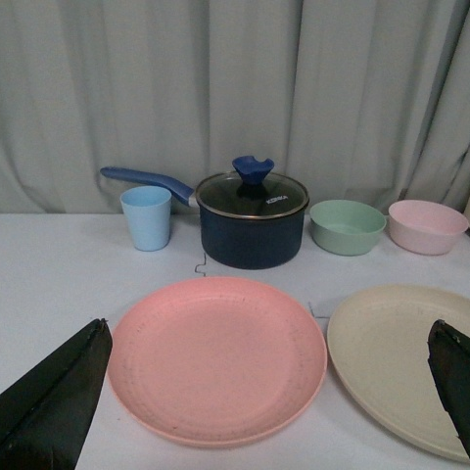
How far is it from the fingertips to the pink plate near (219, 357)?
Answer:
34.3 cm
